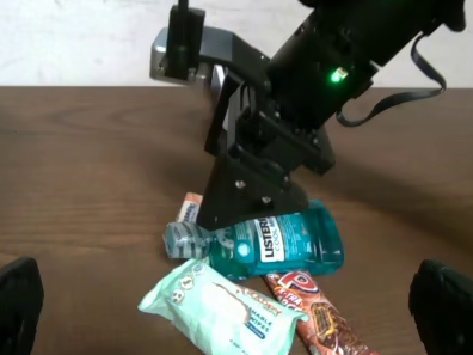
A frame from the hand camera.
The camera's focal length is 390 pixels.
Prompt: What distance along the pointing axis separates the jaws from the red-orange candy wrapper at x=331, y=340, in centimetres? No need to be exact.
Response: 15 centimetres.

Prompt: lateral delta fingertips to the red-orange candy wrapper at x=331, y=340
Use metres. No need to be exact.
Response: Right 0.09 metres.

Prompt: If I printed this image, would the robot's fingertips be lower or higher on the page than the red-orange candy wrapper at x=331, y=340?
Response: In the image, the robot's fingertips appear higher than the red-orange candy wrapper at x=331, y=340.

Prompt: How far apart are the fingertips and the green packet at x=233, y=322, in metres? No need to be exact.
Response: 0.24 metres.

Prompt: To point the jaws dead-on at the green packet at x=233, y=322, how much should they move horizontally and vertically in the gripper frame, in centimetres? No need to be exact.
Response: Right 1 centimetre and down 19 centimetres.

